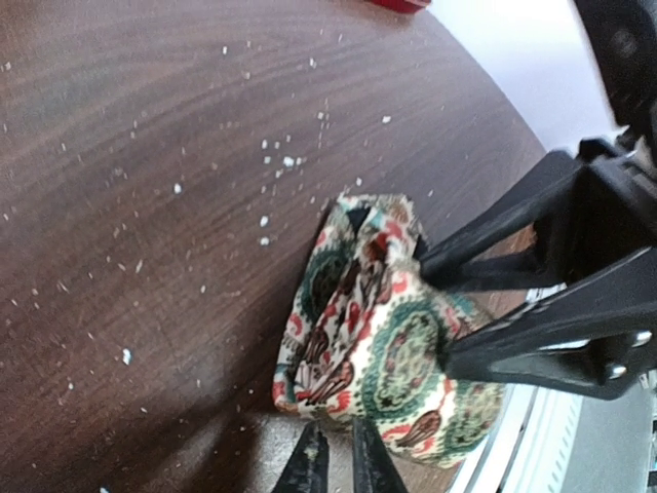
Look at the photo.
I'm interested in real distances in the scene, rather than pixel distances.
[request] Distance between the spot at (82, 96) and the spot at (219, 161) please
[reply] ~8.0 cm
[request] Which of these is closer to the viewer: the spot at (590, 296) or the spot at (219, 161)?
[reply] The spot at (590, 296) is nearer.
[request] Could you tell me how far apart the spot at (512, 287) and the spot at (590, 112) really are?
[reply] Roughly 48.7 cm.
[request] Looking at this photo, what's the depth of the spot at (512, 287)?
[reply] I'd say 14.3 cm.
[request] What distance is the spot at (471, 204) from the camera at?
[reply] Roughly 26.0 cm from the viewpoint.
[request] Taking 70 cm as the threshold, is the spot at (590, 112) beyond it from the camera? Yes or no?
[reply] No
[request] What's the distance between the spot at (90, 229) and the spot at (471, 204)?
[reply] About 25.4 cm, straight-line.
[request] From this vantage point, how far off is the spot at (82, 96)?
[reply] It's 12.2 cm away.
